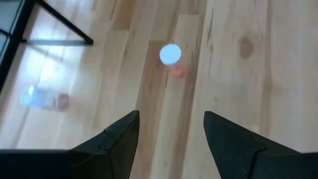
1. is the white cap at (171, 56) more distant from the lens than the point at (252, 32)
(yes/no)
no
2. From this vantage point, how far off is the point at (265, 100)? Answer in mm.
Somewhere near 212 mm.
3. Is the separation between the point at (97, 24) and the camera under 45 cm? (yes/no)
yes
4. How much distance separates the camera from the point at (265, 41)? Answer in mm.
It's roughly 229 mm from the lens.
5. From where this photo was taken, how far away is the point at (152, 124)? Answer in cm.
The point at (152, 124) sits about 24.5 cm away.
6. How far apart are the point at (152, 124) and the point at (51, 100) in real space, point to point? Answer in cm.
Close to 21.0 cm.
